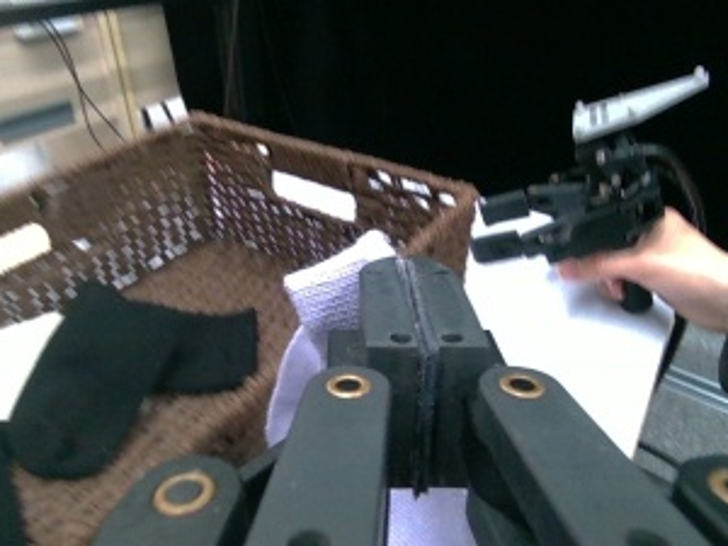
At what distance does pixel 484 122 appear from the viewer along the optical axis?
126.1cm

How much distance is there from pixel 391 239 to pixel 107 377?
0.208 metres

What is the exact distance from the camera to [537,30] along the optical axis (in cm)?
108.5

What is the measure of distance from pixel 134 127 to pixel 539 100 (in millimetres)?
1247

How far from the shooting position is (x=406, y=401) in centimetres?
8.2

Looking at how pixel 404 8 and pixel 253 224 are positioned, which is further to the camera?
pixel 404 8

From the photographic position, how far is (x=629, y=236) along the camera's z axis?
368 millimetres

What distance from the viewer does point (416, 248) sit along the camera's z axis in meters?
0.278

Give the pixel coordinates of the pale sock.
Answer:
(323, 299)

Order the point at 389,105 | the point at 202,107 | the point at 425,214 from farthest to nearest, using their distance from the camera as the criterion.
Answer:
the point at 202,107 > the point at 389,105 > the point at 425,214

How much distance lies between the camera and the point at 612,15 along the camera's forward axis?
3.236 ft

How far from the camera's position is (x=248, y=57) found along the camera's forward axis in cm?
153.7

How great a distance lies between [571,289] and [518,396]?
1.424 feet

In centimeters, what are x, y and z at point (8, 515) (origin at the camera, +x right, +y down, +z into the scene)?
(-18.3, 12.5, 26.2)

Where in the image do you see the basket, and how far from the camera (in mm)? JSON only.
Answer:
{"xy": [234, 151], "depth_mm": 430}

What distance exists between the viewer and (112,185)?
1.293 feet

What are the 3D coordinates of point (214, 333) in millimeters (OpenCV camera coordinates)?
(-107, 43, 372)

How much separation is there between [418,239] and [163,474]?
9.34 inches

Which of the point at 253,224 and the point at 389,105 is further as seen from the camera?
the point at 389,105
